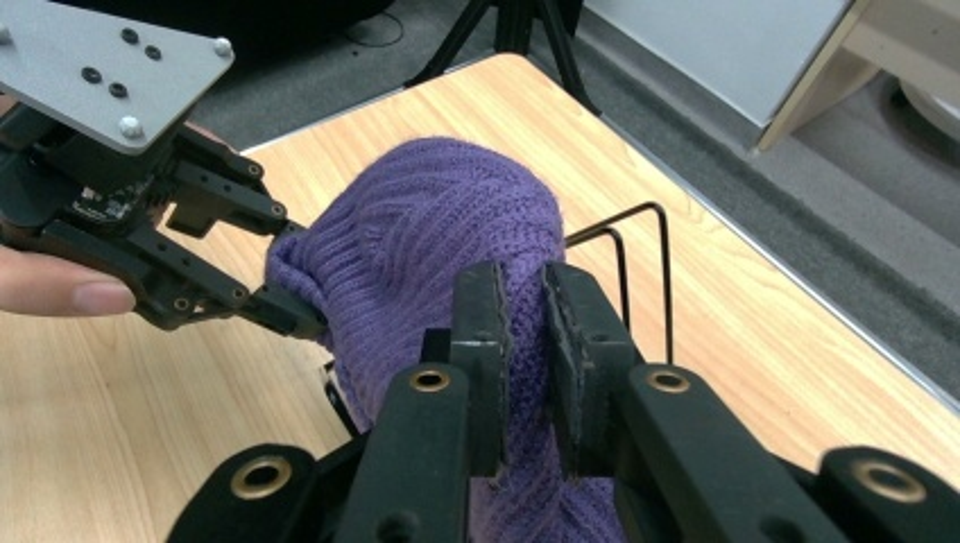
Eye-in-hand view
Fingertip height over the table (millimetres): 239
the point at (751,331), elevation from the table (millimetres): 0
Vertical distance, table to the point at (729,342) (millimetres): 0
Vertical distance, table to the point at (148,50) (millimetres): 236
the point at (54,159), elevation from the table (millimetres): 215
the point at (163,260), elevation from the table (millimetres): 174
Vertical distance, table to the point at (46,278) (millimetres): 186
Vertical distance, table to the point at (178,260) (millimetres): 170
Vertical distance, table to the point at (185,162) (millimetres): 176
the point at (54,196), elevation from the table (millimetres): 203
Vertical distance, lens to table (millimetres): 336
